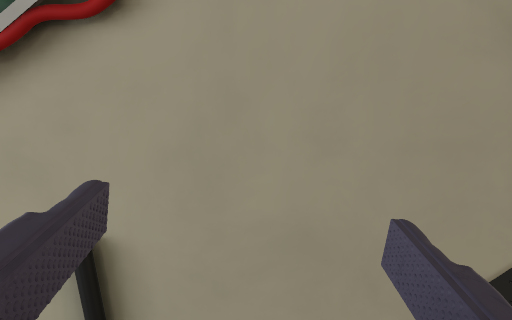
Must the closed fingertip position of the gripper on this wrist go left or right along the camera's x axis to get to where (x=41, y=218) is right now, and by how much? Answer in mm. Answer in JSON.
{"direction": "left", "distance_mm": 69}

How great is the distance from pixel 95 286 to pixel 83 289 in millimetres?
10

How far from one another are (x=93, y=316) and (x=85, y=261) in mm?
55

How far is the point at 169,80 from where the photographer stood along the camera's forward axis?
0.380m

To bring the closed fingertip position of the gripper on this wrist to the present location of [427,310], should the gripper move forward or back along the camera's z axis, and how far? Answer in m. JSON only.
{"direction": "back", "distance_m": 0.048}

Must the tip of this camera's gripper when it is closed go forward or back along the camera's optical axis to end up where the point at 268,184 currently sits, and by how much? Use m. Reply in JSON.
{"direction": "forward", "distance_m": 0.197}

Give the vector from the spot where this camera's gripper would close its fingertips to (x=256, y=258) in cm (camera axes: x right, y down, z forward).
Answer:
(0.4, 6.3, 21.4)

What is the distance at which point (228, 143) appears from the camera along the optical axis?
15.51 inches

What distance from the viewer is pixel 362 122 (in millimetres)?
393

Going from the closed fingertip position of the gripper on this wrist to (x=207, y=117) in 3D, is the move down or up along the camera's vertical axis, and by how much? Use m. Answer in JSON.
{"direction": "up", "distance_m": 0.067}

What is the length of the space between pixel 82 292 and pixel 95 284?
0.51 inches

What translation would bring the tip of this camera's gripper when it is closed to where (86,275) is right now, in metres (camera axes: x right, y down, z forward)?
(-0.149, 0.074, 0.195)

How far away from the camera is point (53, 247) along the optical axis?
5.64 inches

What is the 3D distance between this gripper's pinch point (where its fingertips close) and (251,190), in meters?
0.198

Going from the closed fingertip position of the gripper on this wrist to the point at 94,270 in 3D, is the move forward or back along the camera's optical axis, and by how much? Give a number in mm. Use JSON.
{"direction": "forward", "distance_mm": 201}

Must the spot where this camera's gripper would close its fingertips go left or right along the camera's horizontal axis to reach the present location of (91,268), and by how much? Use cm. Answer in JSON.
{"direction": "left", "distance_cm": 14.6}

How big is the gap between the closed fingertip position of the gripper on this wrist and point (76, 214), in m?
0.077

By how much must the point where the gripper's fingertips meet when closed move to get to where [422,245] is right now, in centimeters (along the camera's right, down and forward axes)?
(7.0, 0.4, -2.9)

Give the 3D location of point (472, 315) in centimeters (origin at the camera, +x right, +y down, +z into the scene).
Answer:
(6.4, 4.6, 13.1)

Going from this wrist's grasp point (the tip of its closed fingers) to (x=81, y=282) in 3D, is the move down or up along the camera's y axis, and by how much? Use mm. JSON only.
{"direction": "down", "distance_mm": 81}
